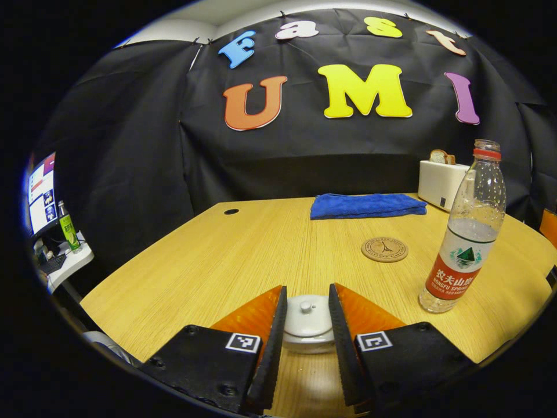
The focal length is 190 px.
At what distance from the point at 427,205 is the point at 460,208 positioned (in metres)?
0.45

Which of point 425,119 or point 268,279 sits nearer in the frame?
point 268,279

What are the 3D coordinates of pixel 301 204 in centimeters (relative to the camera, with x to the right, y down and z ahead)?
(7.2, -1.8, 57.9)

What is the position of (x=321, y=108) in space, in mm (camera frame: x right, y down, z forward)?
(132, -393, 527)

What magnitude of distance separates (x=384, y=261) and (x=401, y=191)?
44.1 cm

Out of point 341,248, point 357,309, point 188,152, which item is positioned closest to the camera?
point 357,309

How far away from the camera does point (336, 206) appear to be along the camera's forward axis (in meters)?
0.46

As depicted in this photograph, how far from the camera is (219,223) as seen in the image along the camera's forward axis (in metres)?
0.49

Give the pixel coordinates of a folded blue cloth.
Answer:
(367, 205)

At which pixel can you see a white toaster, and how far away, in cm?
(442, 183), 34.6 cm

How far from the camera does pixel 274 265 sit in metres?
0.28

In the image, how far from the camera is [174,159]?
69.4 centimetres

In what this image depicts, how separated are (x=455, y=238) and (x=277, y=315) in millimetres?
153

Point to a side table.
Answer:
(69, 262)

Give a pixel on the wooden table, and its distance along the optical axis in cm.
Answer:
(217, 262), 30.5 cm

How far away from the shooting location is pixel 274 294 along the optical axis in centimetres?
13.2

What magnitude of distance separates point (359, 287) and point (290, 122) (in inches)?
23.47

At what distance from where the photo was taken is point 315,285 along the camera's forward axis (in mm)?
221

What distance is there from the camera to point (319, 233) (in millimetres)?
369

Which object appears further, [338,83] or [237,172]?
[237,172]

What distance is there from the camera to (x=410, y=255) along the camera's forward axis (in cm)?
23.4

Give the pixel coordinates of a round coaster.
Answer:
(384,249)

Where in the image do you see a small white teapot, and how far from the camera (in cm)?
[306, 339], 9.3 cm
